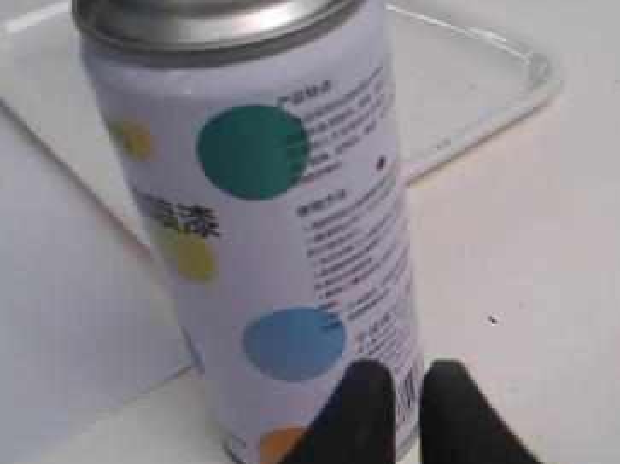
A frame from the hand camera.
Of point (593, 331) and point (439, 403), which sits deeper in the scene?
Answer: Point (593, 331)
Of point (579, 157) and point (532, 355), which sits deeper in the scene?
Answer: Point (579, 157)
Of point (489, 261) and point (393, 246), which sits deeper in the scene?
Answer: Point (489, 261)
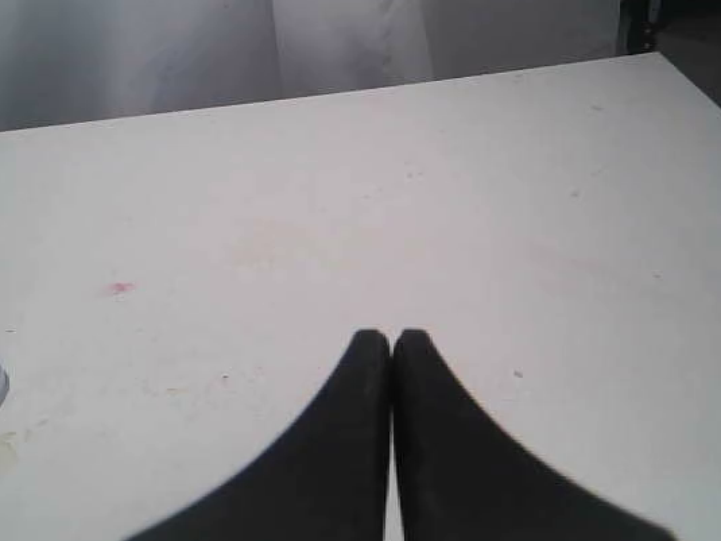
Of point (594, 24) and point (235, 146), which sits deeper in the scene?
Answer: Point (594, 24)
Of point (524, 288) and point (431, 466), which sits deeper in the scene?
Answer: Point (524, 288)
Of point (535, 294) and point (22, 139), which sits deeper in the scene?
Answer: Point (22, 139)
